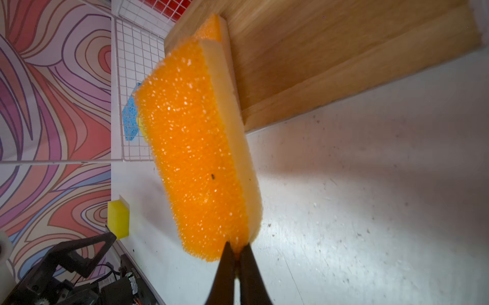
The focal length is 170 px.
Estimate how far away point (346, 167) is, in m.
0.13
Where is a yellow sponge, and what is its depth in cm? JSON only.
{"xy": [118, 212], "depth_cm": 44.8}
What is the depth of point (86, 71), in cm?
55.2
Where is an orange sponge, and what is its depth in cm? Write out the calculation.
Position in the image: (186, 95)
Opposite edges: (172, 51), (226, 241)
Span in pixels = √((226 − 172)² + (241 − 51)²) = 198 px
True span ≈ 9.1 cm
Depth = focal length × true span ÷ span in pixels = 170 × 9.1 ÷ 198 = 7.8 cm
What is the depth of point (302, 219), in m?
0.15
